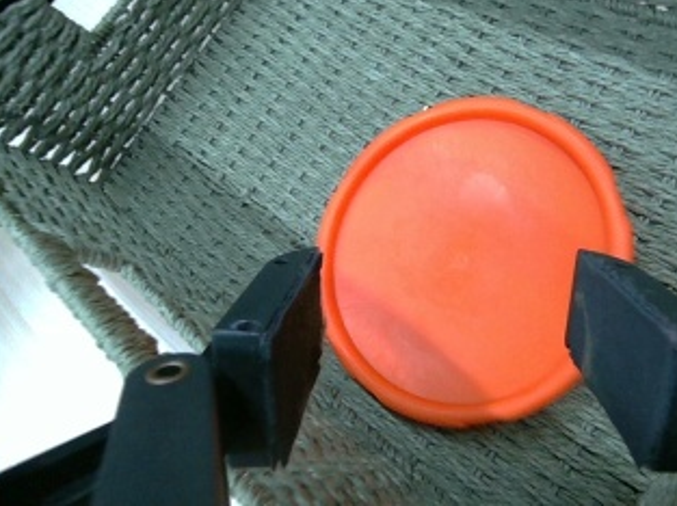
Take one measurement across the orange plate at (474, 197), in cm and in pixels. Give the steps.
Actual size ~ 15.2 cm
Edge pixels: (402, 411), (532, 109)
Size in the image = sqrt((532 - 402)**2 + (411 - 109)**2) = 329 px
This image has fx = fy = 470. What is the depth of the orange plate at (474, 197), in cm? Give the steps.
Depth = focal length * actual size / size in the image = 470 * 15.2 / 329 = 21.7 cm
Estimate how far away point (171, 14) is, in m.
0.313
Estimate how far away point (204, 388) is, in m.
0.064
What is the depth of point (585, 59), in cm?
24.5
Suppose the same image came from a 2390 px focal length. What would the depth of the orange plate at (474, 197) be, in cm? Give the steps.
Depth = focal length * actual size / size in the image = 2390 * 15.2 / 329 = 110.4 cm
